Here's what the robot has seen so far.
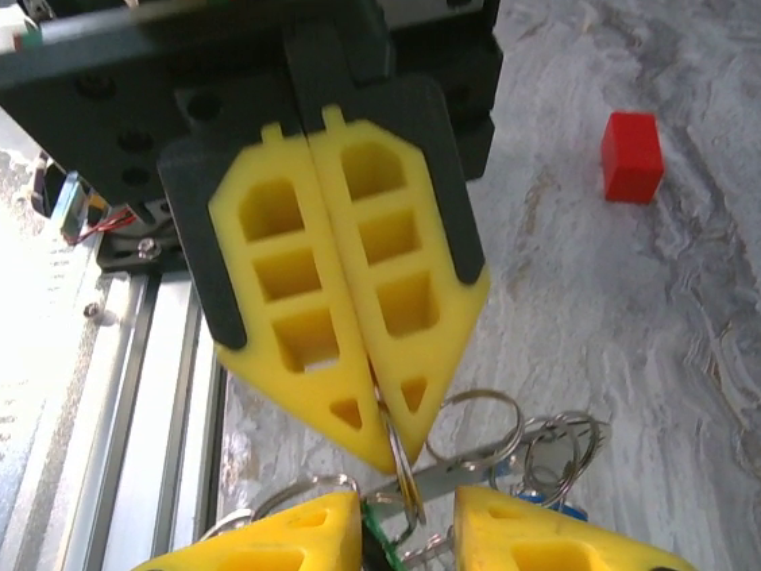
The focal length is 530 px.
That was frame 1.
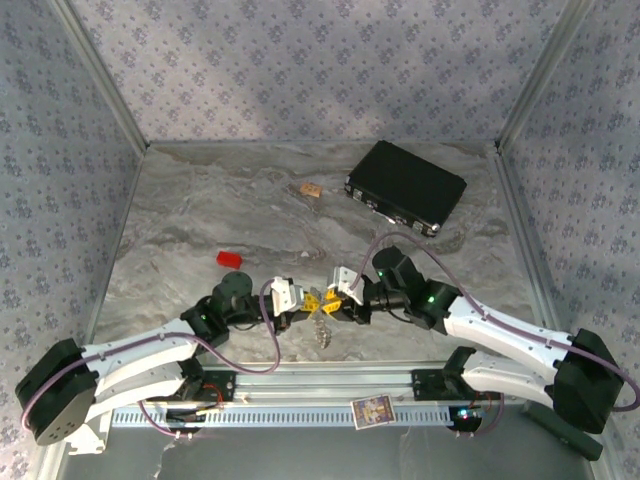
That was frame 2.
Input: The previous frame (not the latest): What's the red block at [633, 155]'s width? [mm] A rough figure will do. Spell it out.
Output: forty-one millimetres
